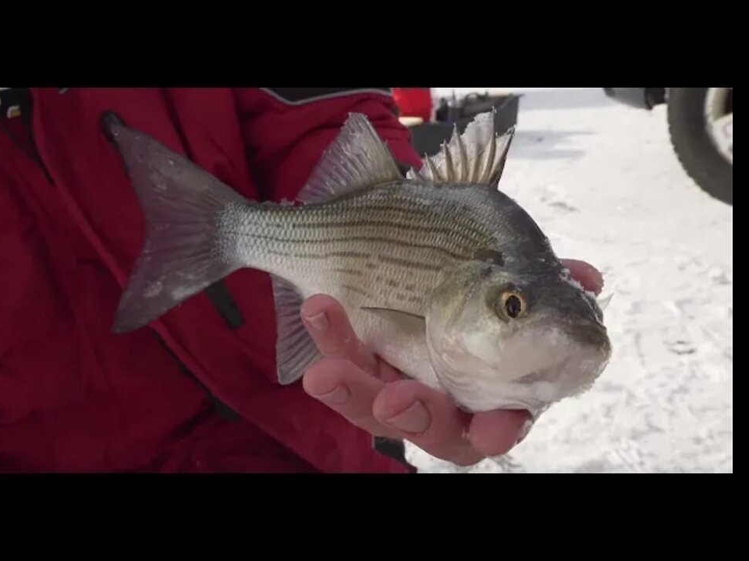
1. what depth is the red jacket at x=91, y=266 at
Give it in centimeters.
It's about 52.3 cm away.
